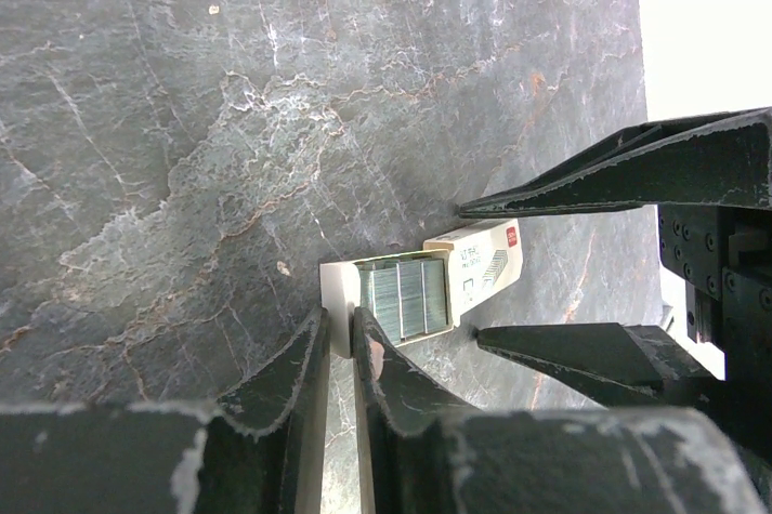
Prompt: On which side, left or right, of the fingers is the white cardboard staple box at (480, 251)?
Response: right

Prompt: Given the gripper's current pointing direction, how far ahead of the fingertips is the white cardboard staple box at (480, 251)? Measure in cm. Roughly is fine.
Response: 4

